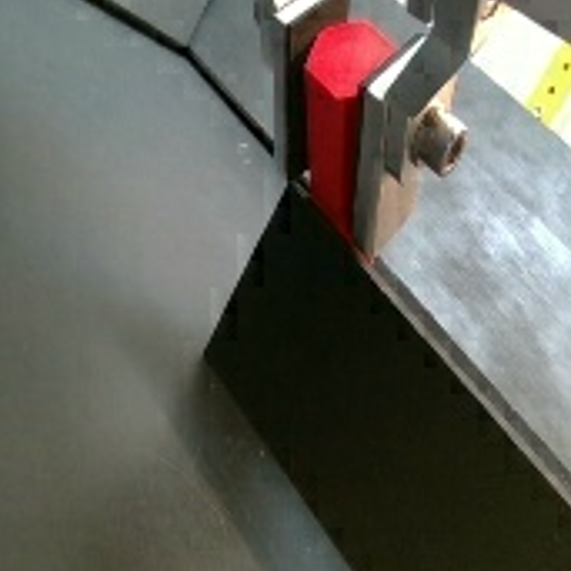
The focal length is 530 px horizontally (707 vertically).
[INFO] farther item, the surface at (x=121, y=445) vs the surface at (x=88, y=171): surface at (x=88, y=171)
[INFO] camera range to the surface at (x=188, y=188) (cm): 25
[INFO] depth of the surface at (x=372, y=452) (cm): 13
